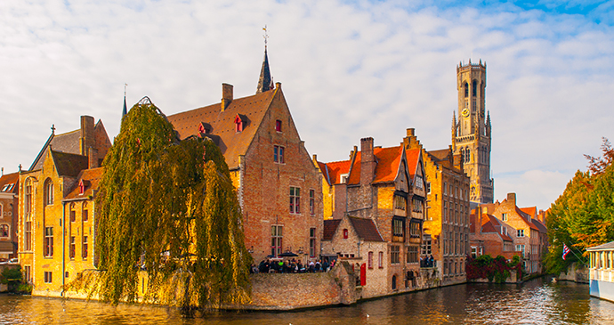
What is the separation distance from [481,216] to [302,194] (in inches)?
1347

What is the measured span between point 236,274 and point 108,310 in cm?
962

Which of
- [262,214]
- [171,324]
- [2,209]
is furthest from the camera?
[2,209]

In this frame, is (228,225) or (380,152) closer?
(228,225)

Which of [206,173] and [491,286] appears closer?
[206,173]

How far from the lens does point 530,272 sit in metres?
64.3

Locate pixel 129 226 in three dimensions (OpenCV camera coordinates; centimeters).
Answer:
(-828, 299, 2580)

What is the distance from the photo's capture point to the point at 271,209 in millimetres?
37094

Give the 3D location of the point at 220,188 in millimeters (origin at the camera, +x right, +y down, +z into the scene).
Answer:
(-4281, 1273, 27281)

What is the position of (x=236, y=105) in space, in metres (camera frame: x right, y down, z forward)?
(-5.19, -4.18, 40.53)

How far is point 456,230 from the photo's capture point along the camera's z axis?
5550cm

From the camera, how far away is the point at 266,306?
30.4 metres

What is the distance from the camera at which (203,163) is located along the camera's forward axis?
29047 millimetres

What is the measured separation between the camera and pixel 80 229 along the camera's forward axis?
127 feet

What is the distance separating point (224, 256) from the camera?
27234mm

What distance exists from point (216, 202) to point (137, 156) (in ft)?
14.8

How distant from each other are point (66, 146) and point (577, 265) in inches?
1971

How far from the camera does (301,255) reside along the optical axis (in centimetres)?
3706

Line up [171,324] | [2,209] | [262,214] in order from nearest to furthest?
[171,324] → [262,214] → [2,209]

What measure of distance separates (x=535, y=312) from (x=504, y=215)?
40.6 metres

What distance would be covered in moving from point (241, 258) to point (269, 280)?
11.9ft

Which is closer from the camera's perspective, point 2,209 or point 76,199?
point 76,199

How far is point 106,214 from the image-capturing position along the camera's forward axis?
87.6 ft
